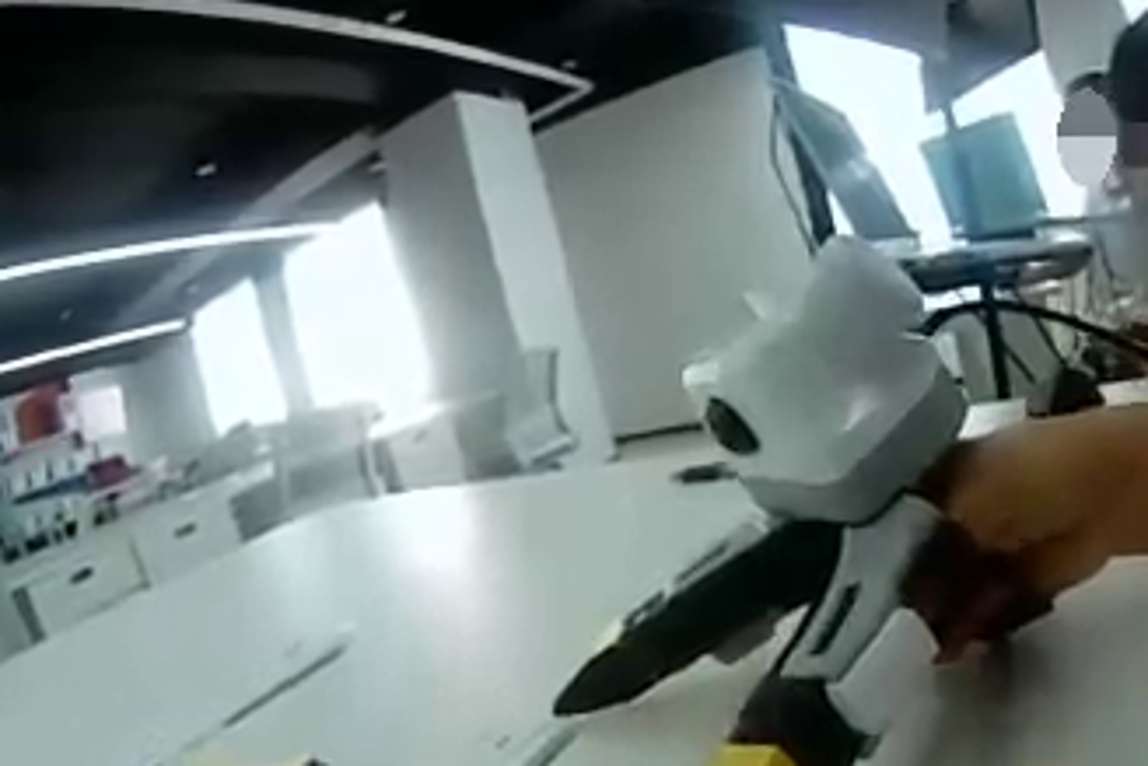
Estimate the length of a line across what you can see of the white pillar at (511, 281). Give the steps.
Actual size ≈ 94.8 cm
Endpoints: (417, 307), (569, 266)
Size in the image = √((569 - 417)² + (307 - 266)²) = 157 px
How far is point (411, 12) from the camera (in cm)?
305.0
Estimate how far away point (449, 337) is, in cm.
419.2
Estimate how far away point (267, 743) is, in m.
0.34
